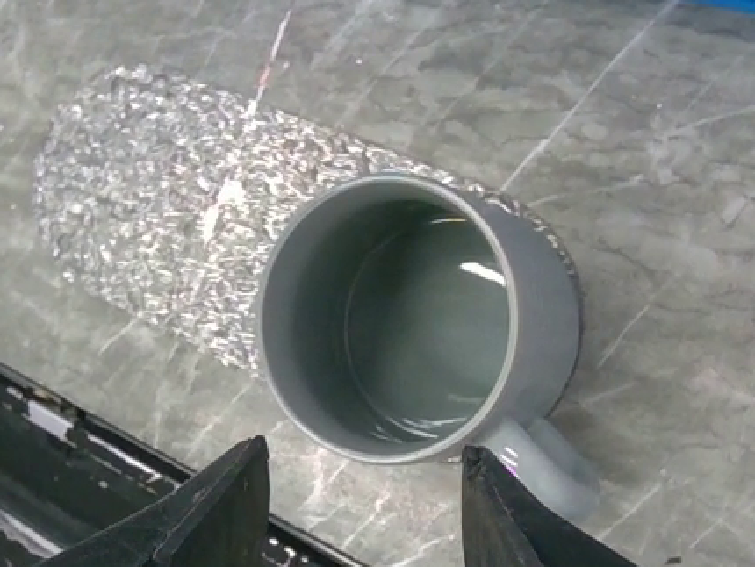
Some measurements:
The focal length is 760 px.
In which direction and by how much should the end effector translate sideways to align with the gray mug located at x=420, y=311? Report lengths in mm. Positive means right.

18

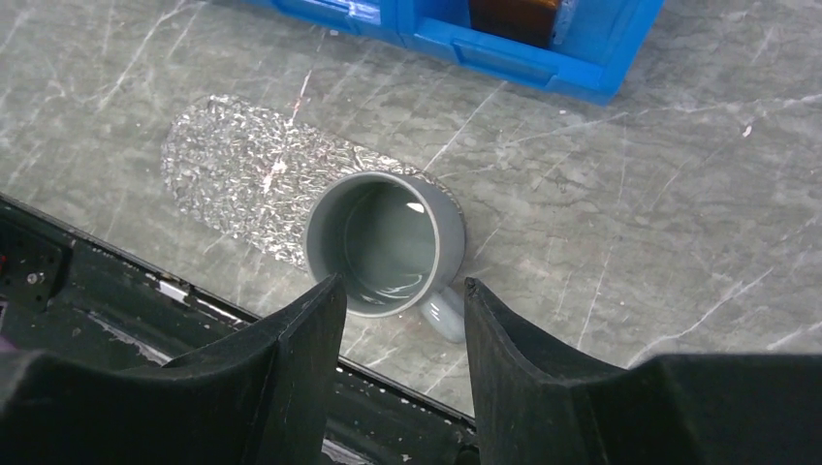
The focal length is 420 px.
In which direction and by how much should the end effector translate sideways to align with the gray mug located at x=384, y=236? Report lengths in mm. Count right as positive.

-22

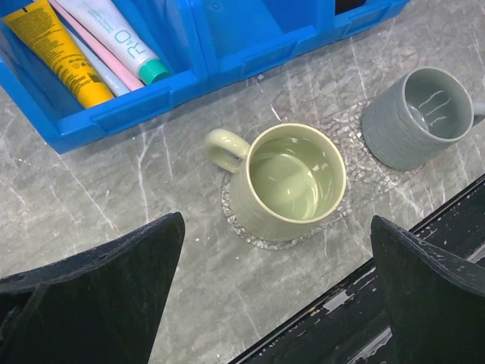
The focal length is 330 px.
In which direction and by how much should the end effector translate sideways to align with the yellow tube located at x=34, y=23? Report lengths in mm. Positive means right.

-254

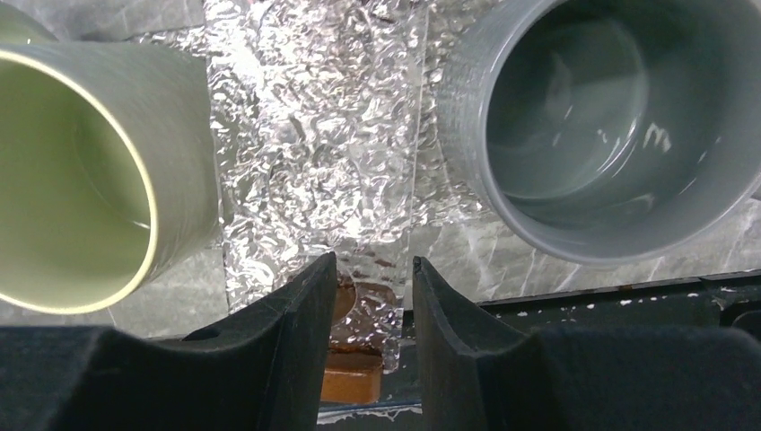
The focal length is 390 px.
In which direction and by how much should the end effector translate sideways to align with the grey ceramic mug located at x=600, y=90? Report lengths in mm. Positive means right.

110

